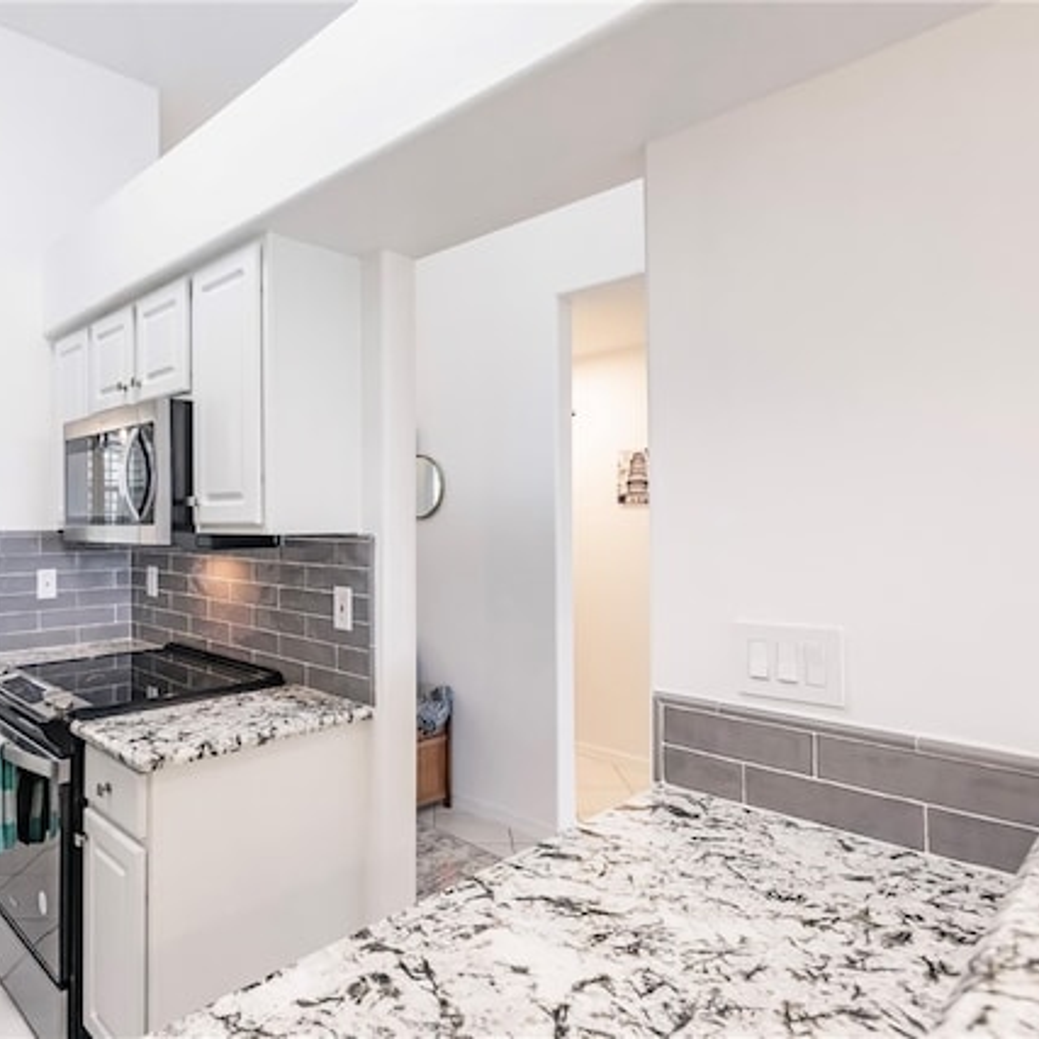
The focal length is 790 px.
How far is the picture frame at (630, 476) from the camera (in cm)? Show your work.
Endpoints: (631, 450), (632, 506)
Actual span ≈ 31.2 cm
Apparent span = √((632 - 631)² + (506 - 450)²) = 56 px
Depth = focal length · actual span / apparent span = 790 · 31.2 / 56 = 440.1 cm
